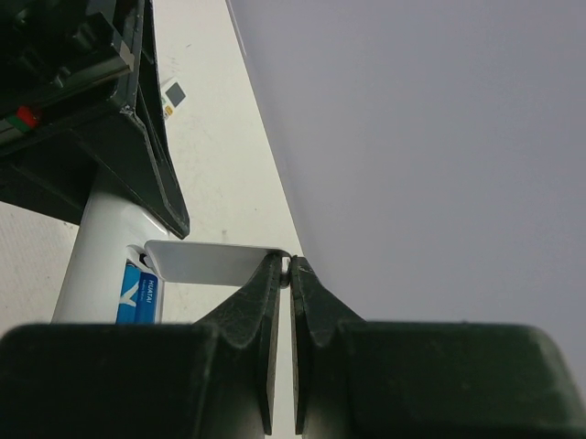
nearer item, point (x=527, y=201) vs point (x=277, y=94) - point (x=527, y=201)
point (x=59, y=276) depth - 288 millimeters
point (x=198, y=61)–point (x=517, y=25) distance - 505 millimeters
measured distance point (x=396, y=195) to point (x=176, y=275) - 601 millimeters
front-most of point (x=176, y=275), point (x=396, y=195) - point (x=176, y=275)
distance from camera to point (x=198, y=61) - 561 millimeters
